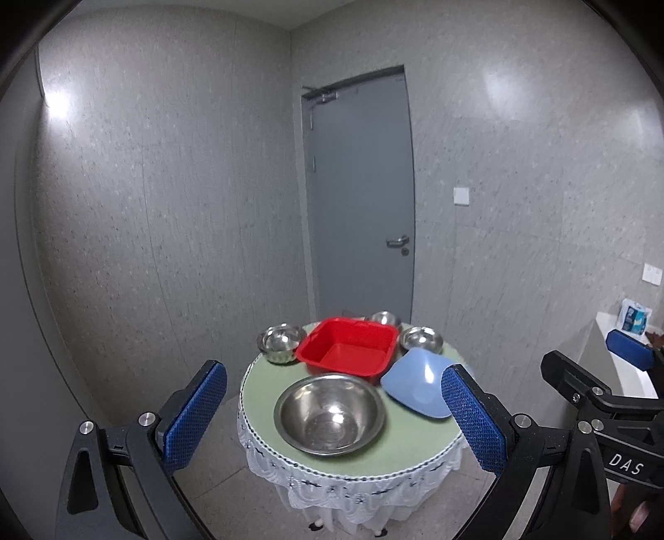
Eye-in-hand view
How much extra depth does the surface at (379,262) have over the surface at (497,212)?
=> Roughly 2.0ft.
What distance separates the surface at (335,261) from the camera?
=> Roughly 6.2ft.
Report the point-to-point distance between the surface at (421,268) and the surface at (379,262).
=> Roughly 1.0ft.
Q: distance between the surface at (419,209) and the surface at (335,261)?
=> Roughly 2.5ft.
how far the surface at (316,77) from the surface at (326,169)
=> Roughly 2.3ft.
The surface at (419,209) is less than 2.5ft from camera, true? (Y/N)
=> N.
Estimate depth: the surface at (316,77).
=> Roughly 4.4ft.
